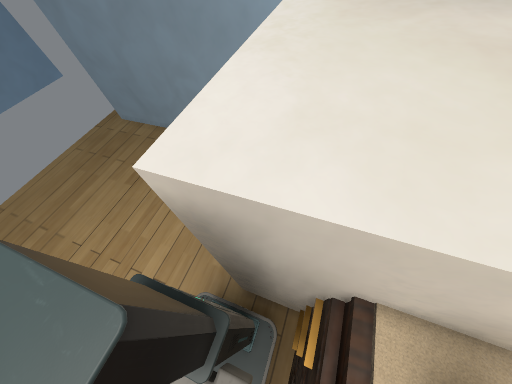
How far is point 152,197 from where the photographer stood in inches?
68.79

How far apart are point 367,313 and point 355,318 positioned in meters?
0.03

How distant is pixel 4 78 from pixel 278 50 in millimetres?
4355

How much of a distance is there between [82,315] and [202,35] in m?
1.65

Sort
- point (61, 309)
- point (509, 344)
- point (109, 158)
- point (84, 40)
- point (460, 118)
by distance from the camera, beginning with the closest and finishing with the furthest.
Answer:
point (61, 309) < point (460, 118) < point (509, 344) < point (84, 40) < point (109, 158)

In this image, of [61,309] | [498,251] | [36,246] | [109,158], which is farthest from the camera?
[109,158]

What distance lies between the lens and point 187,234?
59.91 inches

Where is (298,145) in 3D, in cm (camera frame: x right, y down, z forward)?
(6.3, -6.9, 29.8)

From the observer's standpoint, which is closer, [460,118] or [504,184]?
[504,184]

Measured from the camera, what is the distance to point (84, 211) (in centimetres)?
172.6

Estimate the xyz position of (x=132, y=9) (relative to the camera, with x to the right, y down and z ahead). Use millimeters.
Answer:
(-838, -1239, 1356)

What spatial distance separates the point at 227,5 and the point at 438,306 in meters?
1.57

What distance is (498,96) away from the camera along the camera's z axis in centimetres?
32.0

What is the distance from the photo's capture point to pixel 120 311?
151 mm

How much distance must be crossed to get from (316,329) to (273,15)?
3.148 ft

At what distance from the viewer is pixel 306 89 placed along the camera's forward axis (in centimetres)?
37.9

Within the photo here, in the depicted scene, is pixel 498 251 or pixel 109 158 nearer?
pixel 498 251

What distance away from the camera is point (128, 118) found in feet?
7.90

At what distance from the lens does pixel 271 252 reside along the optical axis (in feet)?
1.32

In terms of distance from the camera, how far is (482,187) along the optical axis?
23.4 centimetres

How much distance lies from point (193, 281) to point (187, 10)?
1.73 m

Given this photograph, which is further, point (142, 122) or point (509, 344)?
point (142, 122)

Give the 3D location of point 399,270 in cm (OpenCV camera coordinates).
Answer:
(18.9, 10.3, 26.3)
